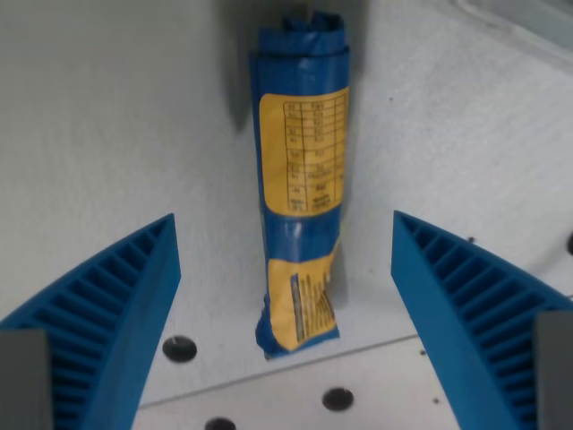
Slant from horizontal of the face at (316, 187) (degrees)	13
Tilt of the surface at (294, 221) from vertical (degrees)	80
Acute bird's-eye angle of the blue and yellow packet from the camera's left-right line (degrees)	89
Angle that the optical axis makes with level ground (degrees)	63
